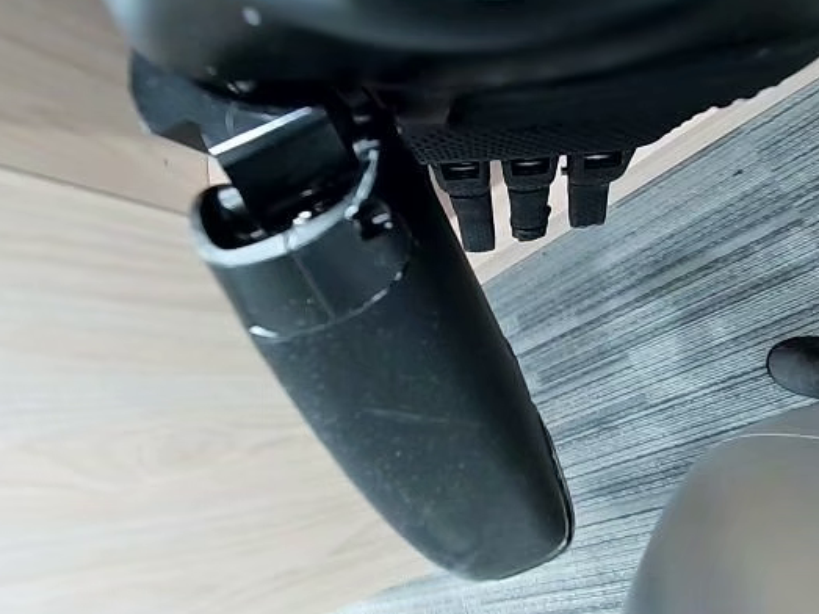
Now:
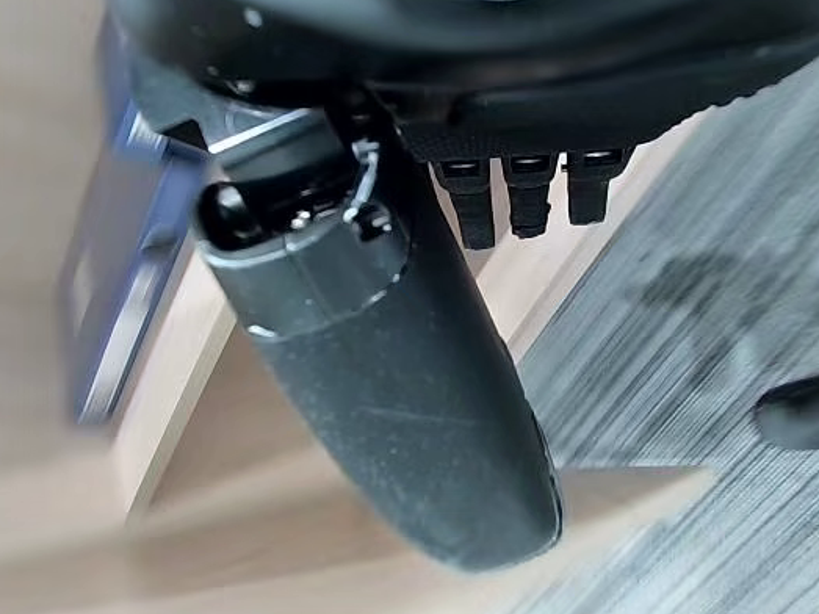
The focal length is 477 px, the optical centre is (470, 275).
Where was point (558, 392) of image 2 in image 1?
hidden
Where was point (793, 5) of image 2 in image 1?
on the gripper
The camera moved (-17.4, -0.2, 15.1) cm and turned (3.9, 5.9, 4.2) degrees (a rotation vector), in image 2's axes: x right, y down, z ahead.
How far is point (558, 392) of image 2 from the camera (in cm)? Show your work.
Same point in image 1: hidden, so can't triangulate
Depth ≈ 69.0 cm
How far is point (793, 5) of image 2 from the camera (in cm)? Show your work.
Same point in image 1: it moves with the camera, so can't triangulate
Depth ≈ 5.5 cm
